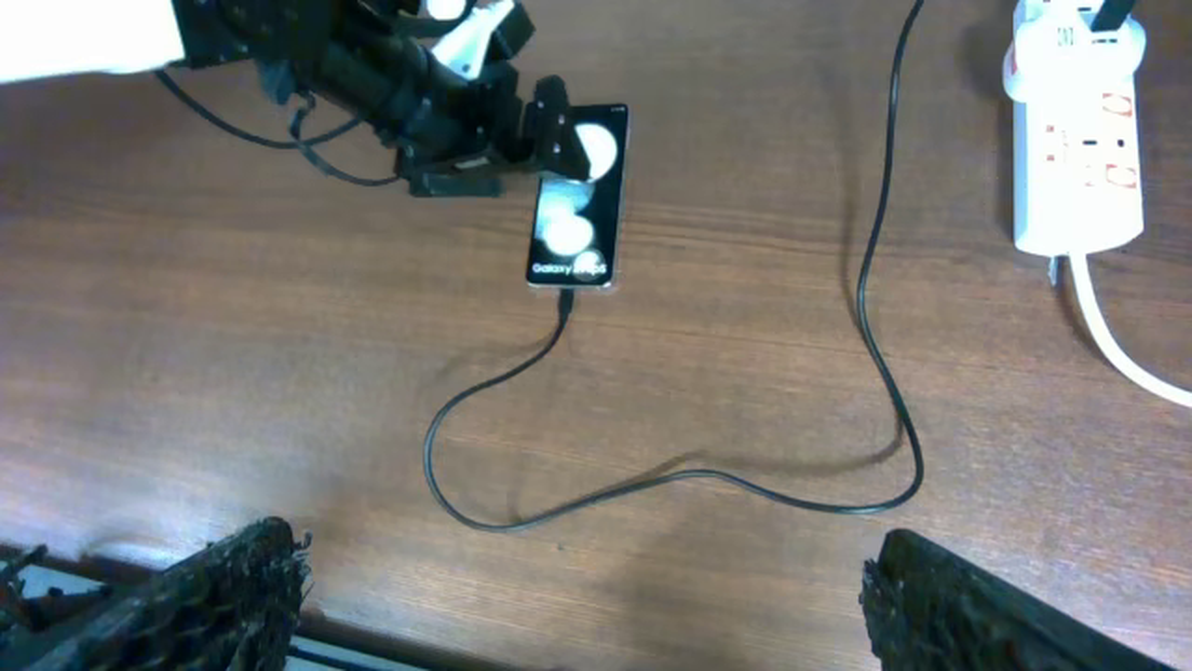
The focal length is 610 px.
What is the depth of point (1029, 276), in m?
0.405
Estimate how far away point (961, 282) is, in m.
0.414
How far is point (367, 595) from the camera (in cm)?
44.0
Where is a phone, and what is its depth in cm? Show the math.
Location: (578, 217)
Opposite edges: (539, 191), (622, 200)
Span in pixels = √((622 - 539)² + (200 - 191)²) = 83 px
Physical span ≈ 7.2 cm
Depth = focal length · physical span / span in pixels = 610 · 7.2 / 83 = 52.9 cm
